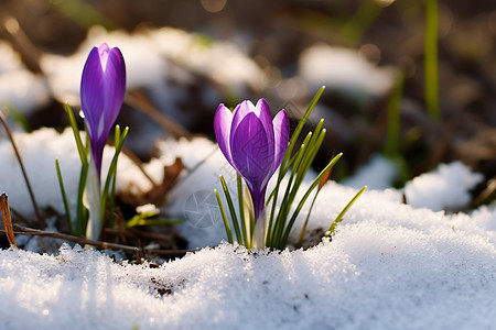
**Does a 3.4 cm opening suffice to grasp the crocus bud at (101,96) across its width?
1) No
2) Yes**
2) Yes

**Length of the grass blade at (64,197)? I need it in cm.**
2.8 cm

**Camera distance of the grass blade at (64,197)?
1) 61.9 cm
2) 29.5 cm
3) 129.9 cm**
2) 29.5 cm

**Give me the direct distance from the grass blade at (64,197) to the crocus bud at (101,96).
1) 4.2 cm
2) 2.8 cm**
1) 4.2 cm

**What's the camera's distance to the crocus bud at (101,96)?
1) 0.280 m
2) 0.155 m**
1) 0.280 m

